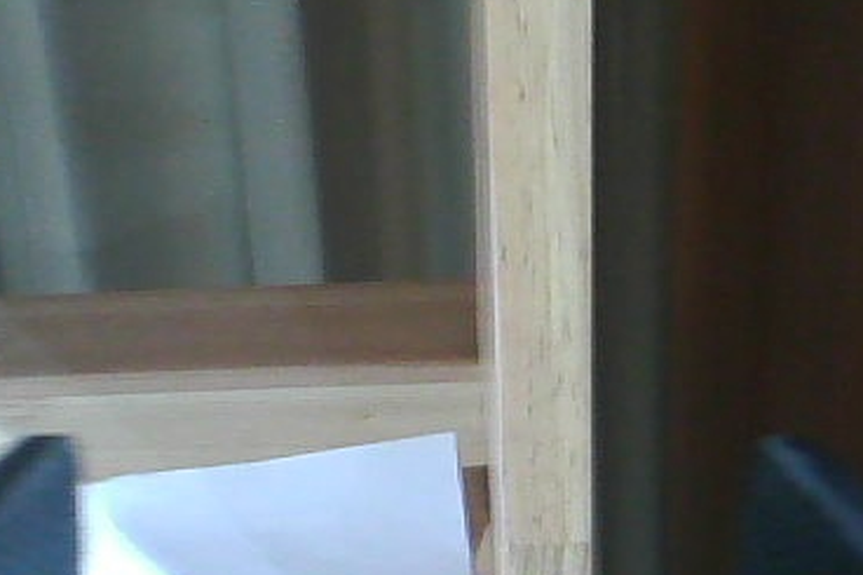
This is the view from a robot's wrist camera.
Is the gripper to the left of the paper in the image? No
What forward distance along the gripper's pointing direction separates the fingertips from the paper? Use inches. About 6.9 inches
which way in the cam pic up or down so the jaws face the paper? Down
